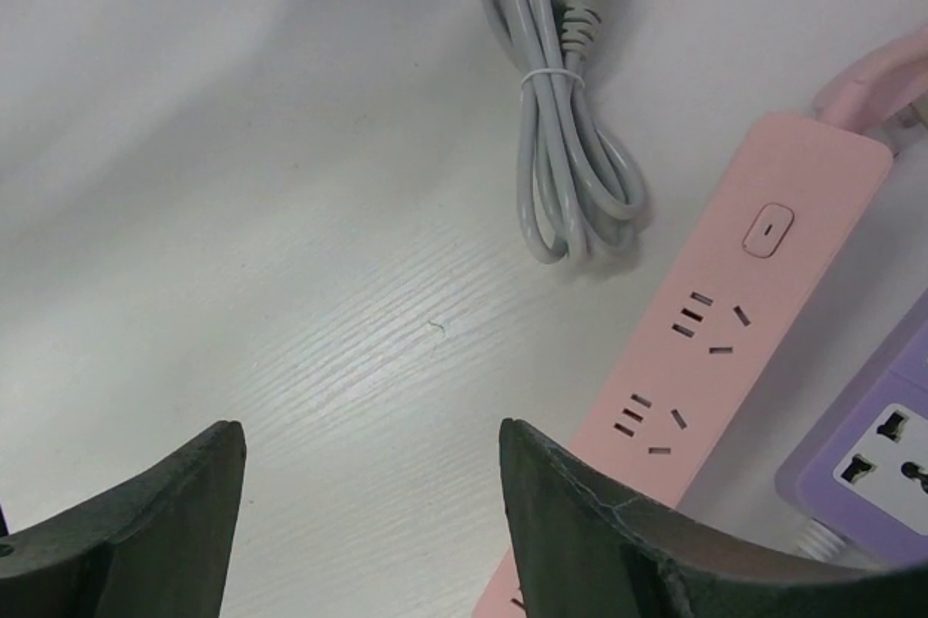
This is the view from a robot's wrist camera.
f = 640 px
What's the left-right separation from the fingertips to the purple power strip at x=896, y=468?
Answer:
18.2 cm to the right.
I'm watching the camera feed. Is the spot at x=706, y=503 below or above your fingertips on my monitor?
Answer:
Below.
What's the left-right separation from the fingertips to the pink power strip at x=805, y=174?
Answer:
14.7 cm to the right.
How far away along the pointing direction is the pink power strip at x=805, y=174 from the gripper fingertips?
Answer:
10.3 cm.
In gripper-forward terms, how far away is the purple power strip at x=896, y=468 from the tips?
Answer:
2.8 cm.
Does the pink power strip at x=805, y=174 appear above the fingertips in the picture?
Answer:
Yes.
